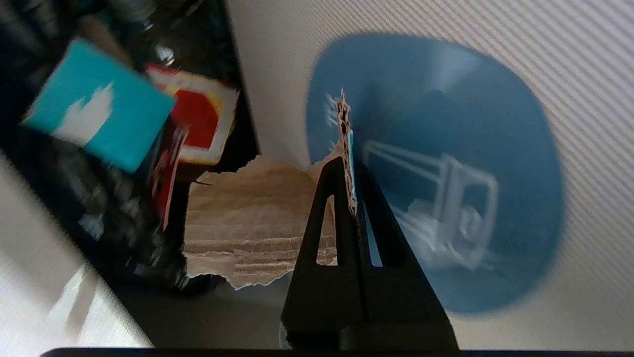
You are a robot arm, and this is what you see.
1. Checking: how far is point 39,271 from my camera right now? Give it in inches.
3.7 in
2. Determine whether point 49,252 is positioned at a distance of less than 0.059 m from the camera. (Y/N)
N
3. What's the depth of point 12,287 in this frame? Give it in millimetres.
89 mm
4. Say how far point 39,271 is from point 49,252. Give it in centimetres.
0.6 cm
